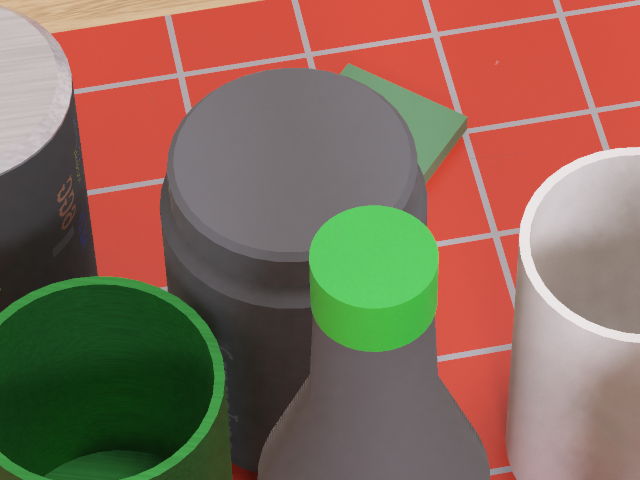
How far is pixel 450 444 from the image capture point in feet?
2.261

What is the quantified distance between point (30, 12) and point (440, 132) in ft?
4.326

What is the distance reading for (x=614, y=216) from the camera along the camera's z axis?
84.5 centimetres

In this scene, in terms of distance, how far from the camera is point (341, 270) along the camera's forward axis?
639 mm

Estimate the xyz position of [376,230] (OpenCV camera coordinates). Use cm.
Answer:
(1.3, -0.2, 64.6)

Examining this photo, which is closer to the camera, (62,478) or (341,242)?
(341,242)

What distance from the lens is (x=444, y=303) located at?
0.919 m

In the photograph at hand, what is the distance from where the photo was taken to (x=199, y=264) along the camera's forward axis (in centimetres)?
80.6

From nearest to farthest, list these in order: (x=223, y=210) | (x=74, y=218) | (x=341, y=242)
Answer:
1. (x=341, y=242)
2. (x=223, y=210)
3. (x=74, y=218)

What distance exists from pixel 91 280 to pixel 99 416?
0.224ft

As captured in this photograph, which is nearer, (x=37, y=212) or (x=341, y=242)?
(x=341, y=242)

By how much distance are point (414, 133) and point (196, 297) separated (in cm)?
16.5

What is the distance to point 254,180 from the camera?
0.803 metres

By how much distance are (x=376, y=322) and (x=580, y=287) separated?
0.243m

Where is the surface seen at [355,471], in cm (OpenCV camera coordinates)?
(0.9, 5.7, 68.0)

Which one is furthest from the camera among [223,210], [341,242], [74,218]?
[74,218]

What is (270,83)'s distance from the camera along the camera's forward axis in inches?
32.49

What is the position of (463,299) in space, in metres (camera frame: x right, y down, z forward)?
(0.048, 0.020, 0.920)

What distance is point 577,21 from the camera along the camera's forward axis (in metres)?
0.995

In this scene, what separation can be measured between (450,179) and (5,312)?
0.668 ft

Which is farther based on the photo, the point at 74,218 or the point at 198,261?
the point at 74,218

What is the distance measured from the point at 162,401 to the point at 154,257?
0.300 feet

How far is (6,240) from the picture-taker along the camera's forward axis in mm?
844
